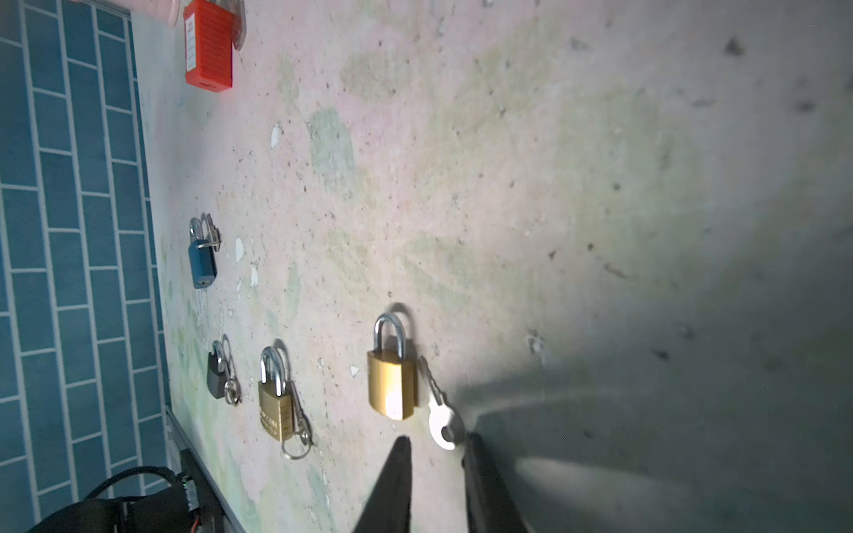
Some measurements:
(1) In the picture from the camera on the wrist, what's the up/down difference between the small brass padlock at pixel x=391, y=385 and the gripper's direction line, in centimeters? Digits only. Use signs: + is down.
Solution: -0.7
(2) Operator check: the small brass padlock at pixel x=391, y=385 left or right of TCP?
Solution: left
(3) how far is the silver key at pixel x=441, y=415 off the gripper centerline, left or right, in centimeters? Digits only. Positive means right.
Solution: +0.4
